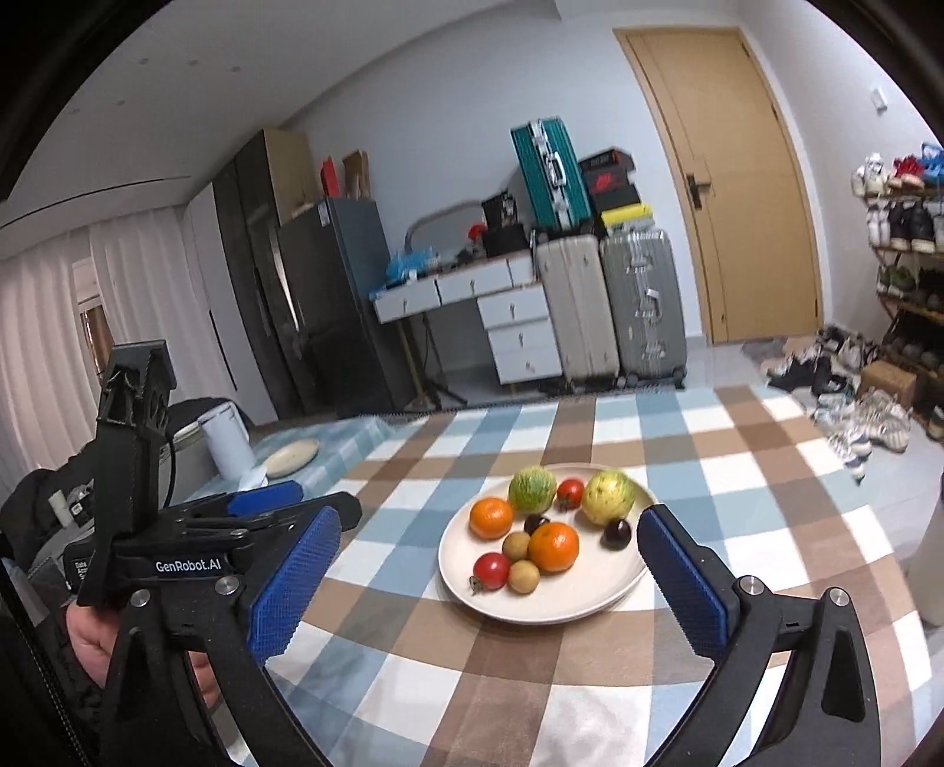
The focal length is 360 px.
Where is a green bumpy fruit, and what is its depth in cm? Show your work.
Pixel: (532, 488)
Endpoints: (508, 489), (556, 489)
Apparent size = 556 - 508 = 48 px
True size ≈ 4.6 cm
Depth = focal length * true size / apparent size = 360 * 4.6 / 48 = 34.5 cm
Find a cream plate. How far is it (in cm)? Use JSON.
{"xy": [601, 576], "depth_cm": 26.1}
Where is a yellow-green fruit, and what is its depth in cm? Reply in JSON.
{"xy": [607, 494], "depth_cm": 29.6}
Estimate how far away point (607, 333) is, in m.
1.694
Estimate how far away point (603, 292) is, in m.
1.611
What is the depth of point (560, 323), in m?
1.749
